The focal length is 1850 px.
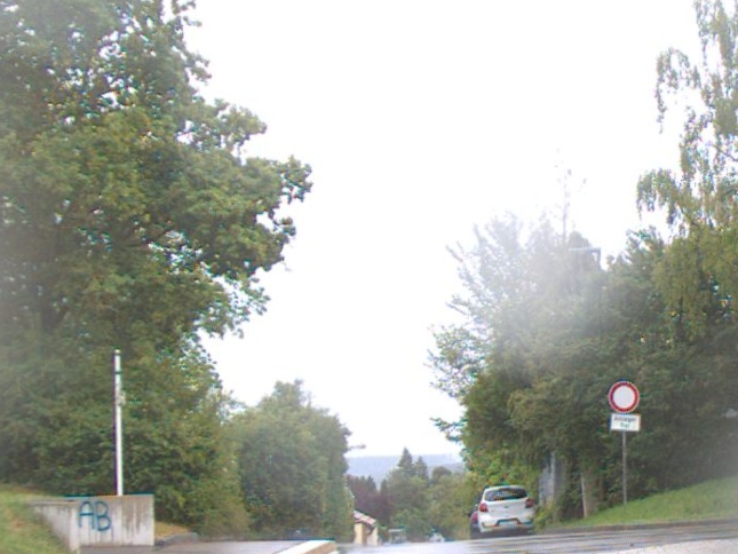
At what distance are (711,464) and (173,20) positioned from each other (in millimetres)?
15598

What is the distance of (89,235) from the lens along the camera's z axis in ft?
101

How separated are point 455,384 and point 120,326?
110ft

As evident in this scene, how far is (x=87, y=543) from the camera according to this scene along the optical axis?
1985 centimetres

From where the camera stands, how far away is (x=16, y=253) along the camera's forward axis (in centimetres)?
3011

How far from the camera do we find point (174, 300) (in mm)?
28836

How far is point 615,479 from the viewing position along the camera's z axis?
40.7m

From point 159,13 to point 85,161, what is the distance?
12.3 ft

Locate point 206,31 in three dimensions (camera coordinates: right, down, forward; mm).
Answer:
(-2646, -3874, 31843)

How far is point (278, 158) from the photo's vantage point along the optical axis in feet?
101

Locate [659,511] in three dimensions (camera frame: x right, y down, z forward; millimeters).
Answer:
(5015, 3869, 31723)

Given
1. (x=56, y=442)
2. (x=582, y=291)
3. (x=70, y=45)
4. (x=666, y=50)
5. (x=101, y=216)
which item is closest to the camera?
(x=56, y=442)

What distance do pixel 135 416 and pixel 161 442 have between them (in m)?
0.52

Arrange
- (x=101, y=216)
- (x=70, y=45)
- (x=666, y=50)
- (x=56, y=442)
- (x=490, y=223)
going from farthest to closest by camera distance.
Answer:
(x=490, y=223) → (x=666, y=50) → (x=101, y=216) → (x=70, y=45) → (x=56, y=442)

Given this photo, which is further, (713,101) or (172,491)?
(713,101)

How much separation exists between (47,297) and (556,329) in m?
14.4

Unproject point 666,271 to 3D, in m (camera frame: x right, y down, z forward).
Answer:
(5.88, -0.12, 36.52)

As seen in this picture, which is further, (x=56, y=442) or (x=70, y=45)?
(x=70, y=45)

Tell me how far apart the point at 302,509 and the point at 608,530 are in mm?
16109

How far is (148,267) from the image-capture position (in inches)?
1139

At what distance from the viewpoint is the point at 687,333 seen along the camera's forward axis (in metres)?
40.8

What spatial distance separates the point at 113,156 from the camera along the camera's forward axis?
28.5m

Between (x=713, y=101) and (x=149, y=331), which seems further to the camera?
(x=713, y=101)
